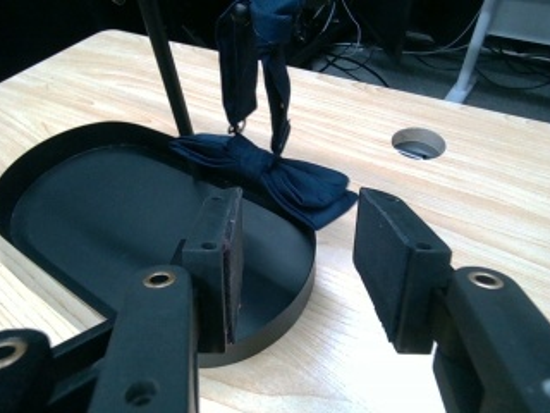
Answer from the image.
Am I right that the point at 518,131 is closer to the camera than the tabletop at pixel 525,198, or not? No.
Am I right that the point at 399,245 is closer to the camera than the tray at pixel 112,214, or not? Yes.
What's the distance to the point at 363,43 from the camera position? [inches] I'd say 70.9 in.
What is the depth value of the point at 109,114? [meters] Roughly 0.439 m from the viewpoint.
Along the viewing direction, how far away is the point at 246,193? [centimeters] The point at 246,193 sits about 32.2 cm away.
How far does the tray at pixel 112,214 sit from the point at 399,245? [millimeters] Close to 295 mm.
